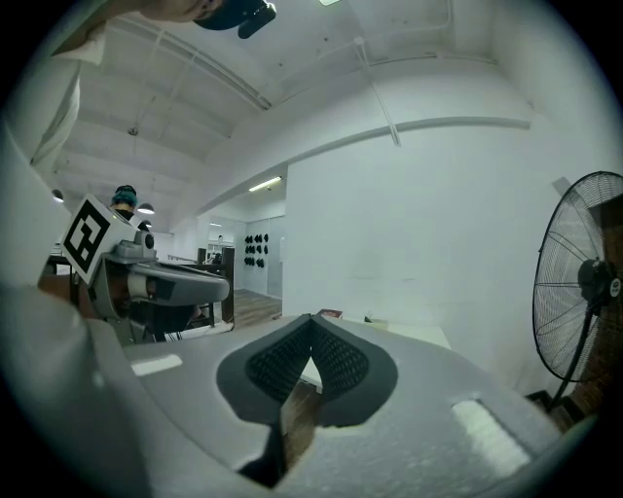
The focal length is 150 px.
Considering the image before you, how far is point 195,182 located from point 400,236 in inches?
180.03

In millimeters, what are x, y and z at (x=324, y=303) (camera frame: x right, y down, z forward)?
(89, 415, 1016)

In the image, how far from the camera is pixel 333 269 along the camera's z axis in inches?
39.45

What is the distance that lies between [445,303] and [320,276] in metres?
0.805

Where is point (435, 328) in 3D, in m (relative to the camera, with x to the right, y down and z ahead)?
(0.685, 0.456, 0.613)

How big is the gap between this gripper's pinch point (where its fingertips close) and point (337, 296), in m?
0.929

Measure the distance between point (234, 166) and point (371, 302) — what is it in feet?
7.751

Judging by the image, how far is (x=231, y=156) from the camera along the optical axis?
197.8 cm

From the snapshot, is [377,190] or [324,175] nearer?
[377,190]

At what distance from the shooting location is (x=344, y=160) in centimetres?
101.1

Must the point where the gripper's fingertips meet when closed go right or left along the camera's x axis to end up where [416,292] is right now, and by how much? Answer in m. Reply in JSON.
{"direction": "right", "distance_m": 0.598}

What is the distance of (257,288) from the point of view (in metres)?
4.101

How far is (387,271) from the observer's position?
0.816 m

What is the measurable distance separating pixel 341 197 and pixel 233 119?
2657 mm

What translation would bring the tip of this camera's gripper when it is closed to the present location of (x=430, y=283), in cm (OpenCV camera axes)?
(66.6, 15.4, 57.1)

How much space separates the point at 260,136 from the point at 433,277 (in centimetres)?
227.9

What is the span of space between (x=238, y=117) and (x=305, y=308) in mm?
3107

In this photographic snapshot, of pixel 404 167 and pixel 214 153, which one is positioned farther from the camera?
pixel 214 153

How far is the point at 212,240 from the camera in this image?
398.3cm

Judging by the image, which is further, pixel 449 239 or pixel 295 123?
pixel 295 123

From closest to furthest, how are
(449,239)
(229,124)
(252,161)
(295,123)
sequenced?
1. (449,239)
2. (295,123)
3. (252,161)
4. (229,124)

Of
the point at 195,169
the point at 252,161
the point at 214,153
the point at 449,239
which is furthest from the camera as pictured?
the point at 195,169

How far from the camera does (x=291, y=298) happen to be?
117.4cm

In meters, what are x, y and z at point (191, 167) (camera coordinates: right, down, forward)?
(-3.285, -2.141, 3.052)

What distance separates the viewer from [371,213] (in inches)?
35.07

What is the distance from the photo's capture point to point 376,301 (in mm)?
835

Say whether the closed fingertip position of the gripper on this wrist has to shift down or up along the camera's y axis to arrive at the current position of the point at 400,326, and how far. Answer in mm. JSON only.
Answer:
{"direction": "down", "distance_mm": 412}
